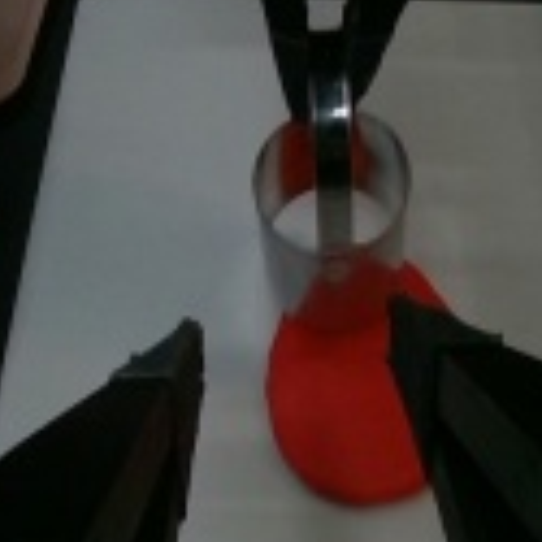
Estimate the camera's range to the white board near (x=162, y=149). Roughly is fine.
Approximately 0.31 meters
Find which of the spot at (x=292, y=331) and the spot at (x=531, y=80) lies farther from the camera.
The spot at (x=531, y=80)
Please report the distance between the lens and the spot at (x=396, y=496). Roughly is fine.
Approximately 0.23 meters
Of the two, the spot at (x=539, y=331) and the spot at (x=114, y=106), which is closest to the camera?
The spot at (x=539, y=331)
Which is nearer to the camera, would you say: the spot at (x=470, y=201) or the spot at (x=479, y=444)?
The spot at (x=479, y=444)
